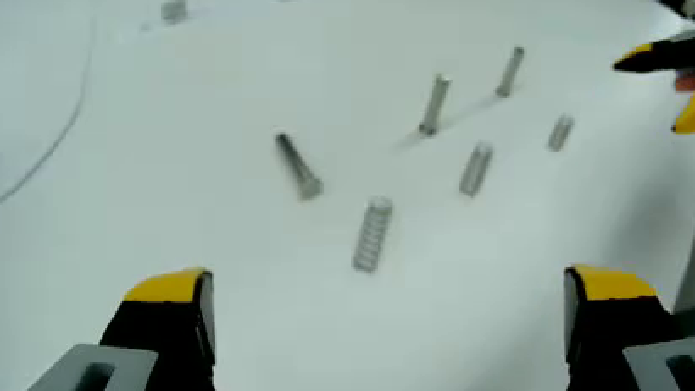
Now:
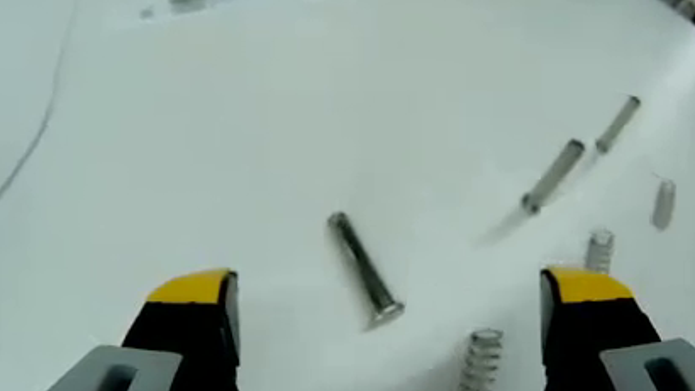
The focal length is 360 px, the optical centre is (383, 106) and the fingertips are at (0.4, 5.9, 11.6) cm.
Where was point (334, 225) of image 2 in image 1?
[277, 140]
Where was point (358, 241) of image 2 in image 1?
[293, 147]
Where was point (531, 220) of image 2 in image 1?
[428, 140]
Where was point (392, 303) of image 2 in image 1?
[311, 178]
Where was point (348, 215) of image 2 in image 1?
[288, 136]
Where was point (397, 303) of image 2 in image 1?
[315, 179]
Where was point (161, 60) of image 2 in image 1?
[161, 58]
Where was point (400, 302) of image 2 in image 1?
[318, 178]
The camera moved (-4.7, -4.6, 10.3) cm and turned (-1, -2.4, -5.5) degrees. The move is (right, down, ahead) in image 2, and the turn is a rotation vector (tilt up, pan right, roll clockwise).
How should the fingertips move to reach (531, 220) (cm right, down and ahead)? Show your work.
In image 1: (428, 140)
Lens distortion: too large to triangulate
Depth: about 20.6 cm
Right of the camera: about 9.3 cm
Down from the camera: about 7.3 cm
From the fingertips = (right, down, depth) - fingertips = (9.3, 7.3, 20.6) - (0.4, 5.9, 11.6) = (8.9, 1.4, 9.0) cm
Is that point where the fingertips would close? no
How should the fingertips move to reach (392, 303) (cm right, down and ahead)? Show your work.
In image 1: (311, 178)
Lens distortion: too large to triangulate
Depth: about 14.4 cm
Right of the camera: about 0.4 cm
Down from the camera: about 8.9 cm
From the fingertips = (right, down, depth) - fingertips = (0.4, 8.9, 14.4) - (0.4, 5.9, 11.6) = (0.0, 3.0, 2.8) cm
Is that point where the fingertips would close? no
